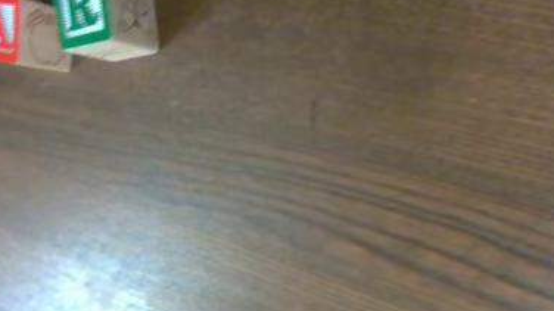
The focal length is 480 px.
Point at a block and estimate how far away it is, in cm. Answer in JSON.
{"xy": [106, 21], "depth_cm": 20.0}
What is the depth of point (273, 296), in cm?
22.3
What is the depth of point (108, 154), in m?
0.248
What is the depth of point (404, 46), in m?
0.186
